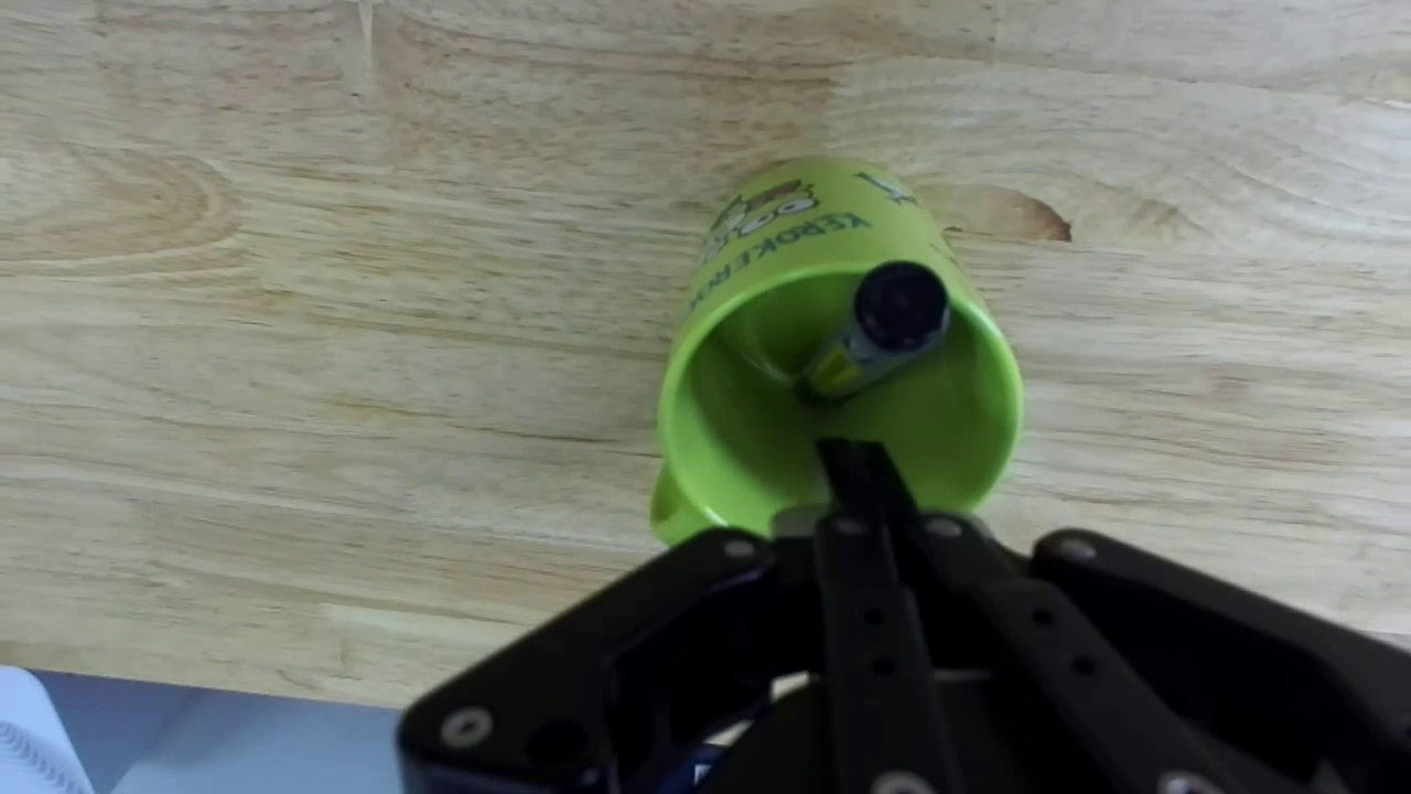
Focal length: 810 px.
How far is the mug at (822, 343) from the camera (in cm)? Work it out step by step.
Real size ≈ 7.3 cm
Opposite edges: (668, 358), (999, 327)
Size in the image = sqrt((999 - 668)^2 + (358 - 327)^2) = 332 px
Depth = focal length * real size / size in the image = 810 * 7.3 / 332 = 17.8 cm
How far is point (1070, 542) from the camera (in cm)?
12.2
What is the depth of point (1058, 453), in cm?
30.3
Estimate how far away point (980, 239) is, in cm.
26.3
